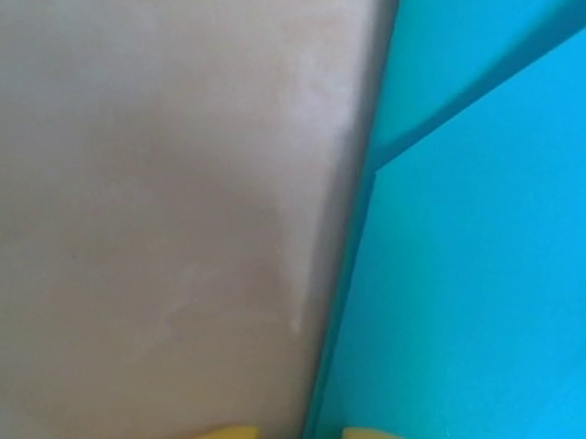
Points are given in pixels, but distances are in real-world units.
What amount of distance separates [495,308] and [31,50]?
0.077 m

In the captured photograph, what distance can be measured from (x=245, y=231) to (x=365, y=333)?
0.080 feet

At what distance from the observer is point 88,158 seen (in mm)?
74

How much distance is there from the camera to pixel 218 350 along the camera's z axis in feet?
0.285

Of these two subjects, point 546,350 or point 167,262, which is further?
point 546,350

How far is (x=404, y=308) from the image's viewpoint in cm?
9.2

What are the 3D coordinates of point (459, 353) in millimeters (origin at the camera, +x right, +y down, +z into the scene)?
(27, 22, 99)

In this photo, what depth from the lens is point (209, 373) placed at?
8.7 cm

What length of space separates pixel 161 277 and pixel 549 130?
2.50 inches

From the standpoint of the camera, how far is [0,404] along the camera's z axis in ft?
0.251

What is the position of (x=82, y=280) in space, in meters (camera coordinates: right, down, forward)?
(-0.027, 0.008, 0.077)

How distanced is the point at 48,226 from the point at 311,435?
50mm

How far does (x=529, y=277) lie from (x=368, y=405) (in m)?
0.034

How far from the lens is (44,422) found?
3.12 inches

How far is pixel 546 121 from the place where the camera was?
95 mm

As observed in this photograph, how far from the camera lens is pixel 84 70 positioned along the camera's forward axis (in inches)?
2.82

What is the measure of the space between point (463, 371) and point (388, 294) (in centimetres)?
2.1

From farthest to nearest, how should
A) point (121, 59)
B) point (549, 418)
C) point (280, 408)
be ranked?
point (549, 418) > point (280, 408) > point (121, 59)

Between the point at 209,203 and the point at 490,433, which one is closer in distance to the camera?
the point at 209,203

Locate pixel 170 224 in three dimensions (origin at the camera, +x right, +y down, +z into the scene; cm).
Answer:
(-1.6, 0.1, 8.0)

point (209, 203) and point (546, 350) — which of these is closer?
point (209, 203)

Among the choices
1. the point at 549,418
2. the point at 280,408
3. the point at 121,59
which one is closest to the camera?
the point at 121,59

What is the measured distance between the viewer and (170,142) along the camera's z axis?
7.8cm
